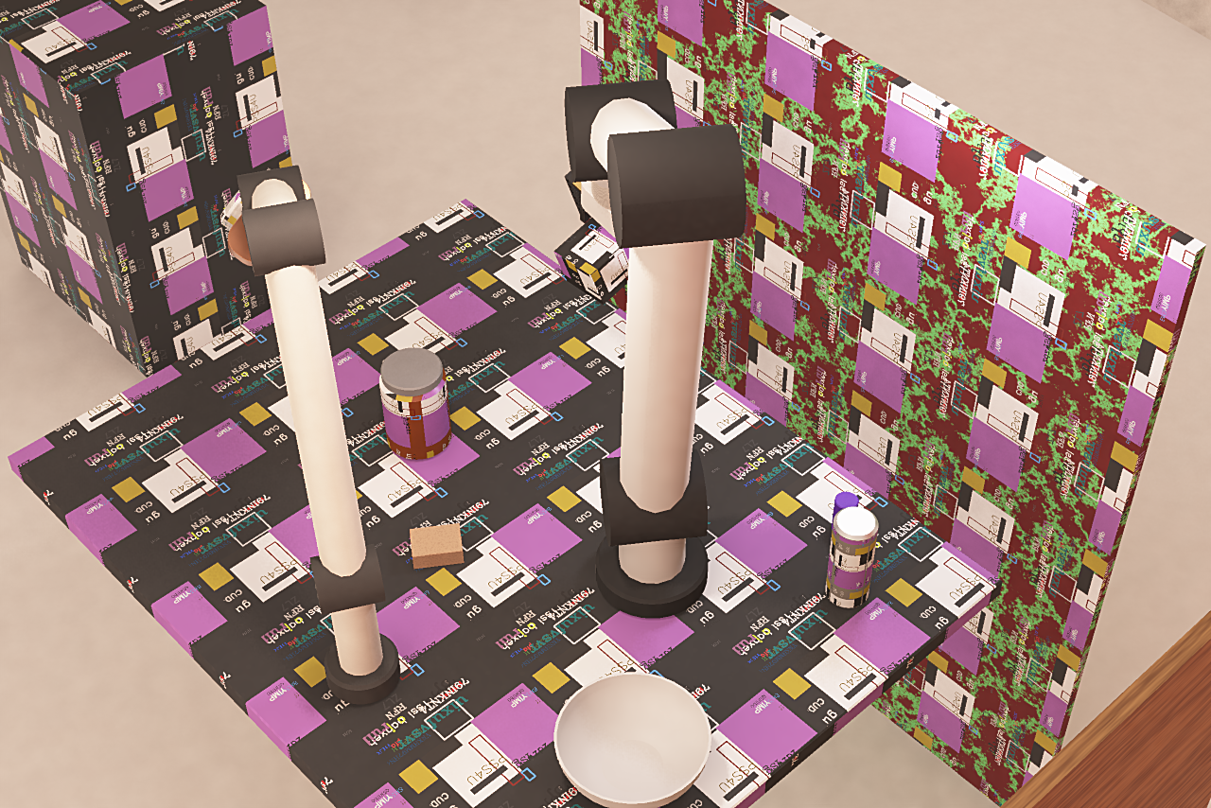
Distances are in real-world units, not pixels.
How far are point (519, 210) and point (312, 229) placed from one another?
7.589 ft

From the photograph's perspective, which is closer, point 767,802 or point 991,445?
point 991,445

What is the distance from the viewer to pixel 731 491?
238.7cm

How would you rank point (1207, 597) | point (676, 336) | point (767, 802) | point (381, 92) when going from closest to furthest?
point (676, 336), point (767, 802), point (1207, 597), point (381, 92)

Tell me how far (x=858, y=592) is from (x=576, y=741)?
39.6 cm

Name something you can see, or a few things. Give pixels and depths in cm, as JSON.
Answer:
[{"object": "bowl", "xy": [632, 740], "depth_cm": 211.2}, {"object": "can", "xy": [851, 556], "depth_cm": 217.7}]

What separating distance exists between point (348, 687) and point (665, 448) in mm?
471

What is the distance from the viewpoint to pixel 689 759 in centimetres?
207.5

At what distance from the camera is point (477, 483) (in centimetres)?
240.2

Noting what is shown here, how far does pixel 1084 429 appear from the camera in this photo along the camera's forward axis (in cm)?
240.9

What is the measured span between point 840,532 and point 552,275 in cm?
72.0

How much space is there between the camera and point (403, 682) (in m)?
2.177

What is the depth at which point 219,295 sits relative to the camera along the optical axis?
3766 millimetres

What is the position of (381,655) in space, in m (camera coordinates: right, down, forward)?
(-0.261, 0.294, 2.153)

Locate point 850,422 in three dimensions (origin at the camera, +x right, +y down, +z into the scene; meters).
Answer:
(0.371, 0.028, 2.798)

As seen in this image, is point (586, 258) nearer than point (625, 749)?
No

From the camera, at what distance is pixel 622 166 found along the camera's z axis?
166.4 cm

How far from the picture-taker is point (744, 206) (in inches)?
66.11
